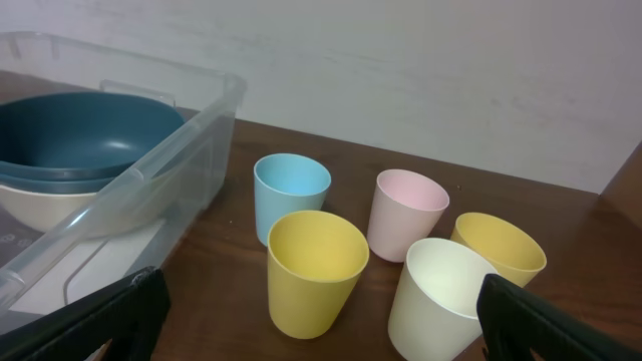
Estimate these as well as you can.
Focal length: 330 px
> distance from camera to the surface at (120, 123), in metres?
0.369m
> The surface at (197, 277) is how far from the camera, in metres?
0.294m
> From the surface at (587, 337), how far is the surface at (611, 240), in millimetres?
589mm
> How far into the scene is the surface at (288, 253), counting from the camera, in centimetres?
27.3cm
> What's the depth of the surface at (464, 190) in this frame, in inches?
21.1in
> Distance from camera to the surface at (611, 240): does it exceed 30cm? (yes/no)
Yes
